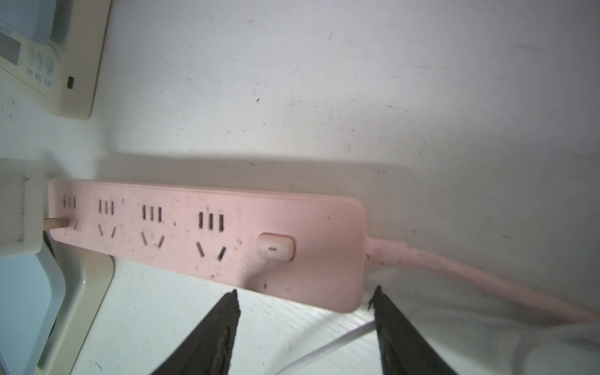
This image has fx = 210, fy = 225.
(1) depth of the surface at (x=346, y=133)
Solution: Approximately 10.7 cm.
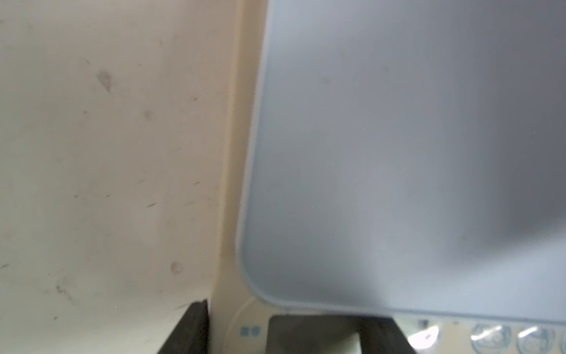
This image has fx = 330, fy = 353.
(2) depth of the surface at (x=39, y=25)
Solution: Approximately 8.3 cm.
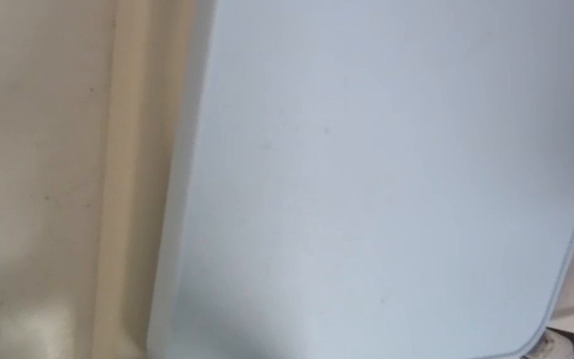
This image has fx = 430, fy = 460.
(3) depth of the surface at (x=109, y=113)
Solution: Approximately 8.8 cm.
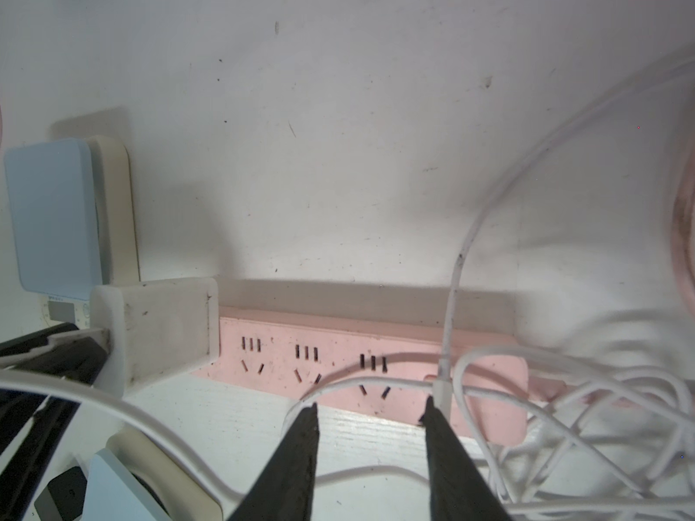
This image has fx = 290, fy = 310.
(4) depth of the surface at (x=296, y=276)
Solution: Approximately 20.8 cm.
